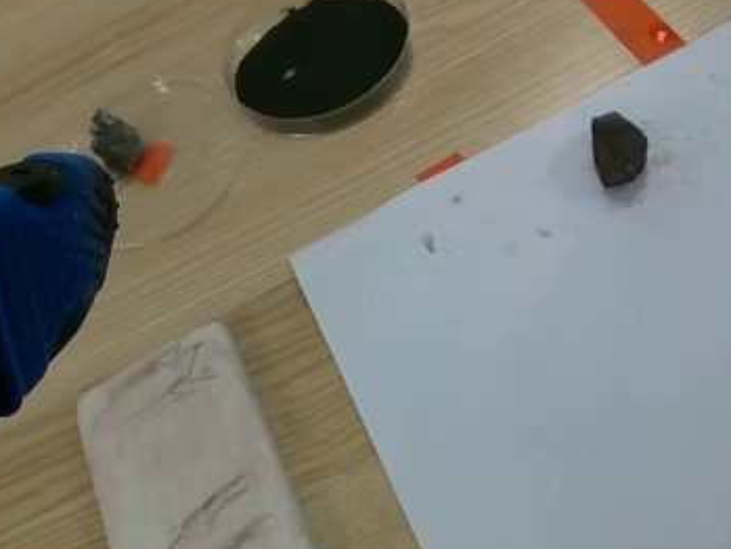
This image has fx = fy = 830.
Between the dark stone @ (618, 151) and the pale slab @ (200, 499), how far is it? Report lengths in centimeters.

About 18.9 centimeters.

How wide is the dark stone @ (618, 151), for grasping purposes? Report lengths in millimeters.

About 20 millimeters.

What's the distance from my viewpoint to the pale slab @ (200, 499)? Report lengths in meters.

About 0.271 meters.

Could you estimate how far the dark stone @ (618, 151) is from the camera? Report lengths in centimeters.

About 29.8 centimeters.

